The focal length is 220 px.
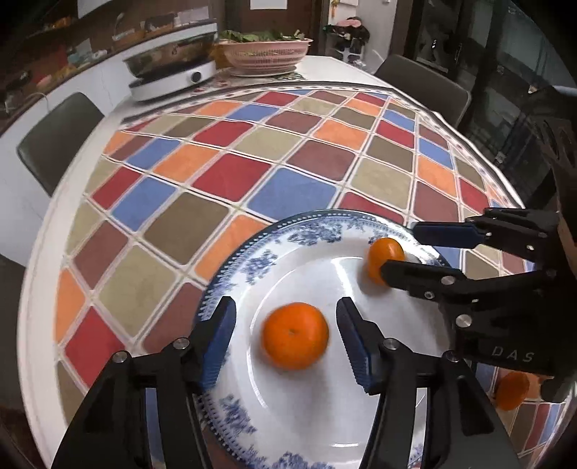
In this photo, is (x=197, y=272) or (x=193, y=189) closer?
(x=197, y=272)

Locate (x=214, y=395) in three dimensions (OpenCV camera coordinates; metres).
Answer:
(-0.044, 0.092, 0.108)

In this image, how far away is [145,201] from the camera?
8.15 inches

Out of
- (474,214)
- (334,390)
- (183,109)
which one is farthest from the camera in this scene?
(183,109)

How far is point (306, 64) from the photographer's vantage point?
0.573 meters

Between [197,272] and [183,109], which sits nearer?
[197,272]

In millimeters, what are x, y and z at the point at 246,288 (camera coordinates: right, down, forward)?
(-27, 30, 150)

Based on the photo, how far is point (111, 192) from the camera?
0.710 ft

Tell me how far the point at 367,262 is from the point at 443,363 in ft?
0.320

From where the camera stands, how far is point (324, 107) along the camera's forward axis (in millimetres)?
333

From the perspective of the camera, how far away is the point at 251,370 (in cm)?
12.4

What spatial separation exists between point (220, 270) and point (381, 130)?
1.054 feet

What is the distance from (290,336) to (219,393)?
0.196 feet

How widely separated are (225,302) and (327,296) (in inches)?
2.95

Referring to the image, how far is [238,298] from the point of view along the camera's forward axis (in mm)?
146

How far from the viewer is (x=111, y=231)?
7.26 inches

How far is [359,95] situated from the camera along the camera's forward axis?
396 mm

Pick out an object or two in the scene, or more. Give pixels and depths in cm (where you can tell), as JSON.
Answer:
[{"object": "white table", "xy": [40, 253]}, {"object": "larger orange", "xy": [295, 336], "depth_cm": 11.6}, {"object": "cloth", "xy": [224, 180], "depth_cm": 22.2}, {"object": "electric hotplate", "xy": [170, 81], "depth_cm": 35.2}, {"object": "blue-and-white plate", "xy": [252, 260], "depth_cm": 16.0}]
